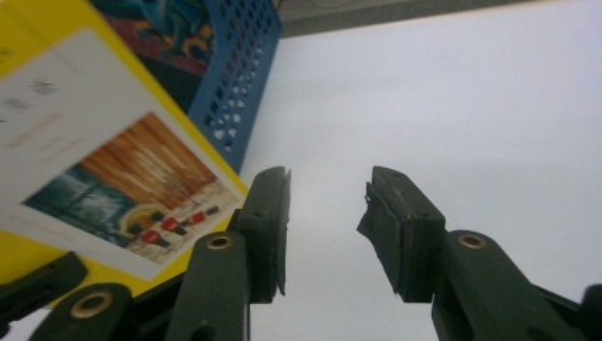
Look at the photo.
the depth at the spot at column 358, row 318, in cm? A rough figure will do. Around 22 cm.
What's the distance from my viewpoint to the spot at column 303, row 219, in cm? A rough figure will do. I'd say 28 cm.
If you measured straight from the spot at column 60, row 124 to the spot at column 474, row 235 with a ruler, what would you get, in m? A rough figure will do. About 0.19 m.
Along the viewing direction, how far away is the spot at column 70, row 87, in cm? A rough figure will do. Depth: 15 cm.
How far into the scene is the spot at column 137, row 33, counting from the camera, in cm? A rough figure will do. Maybe 29 cm.
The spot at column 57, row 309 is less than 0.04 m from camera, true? No
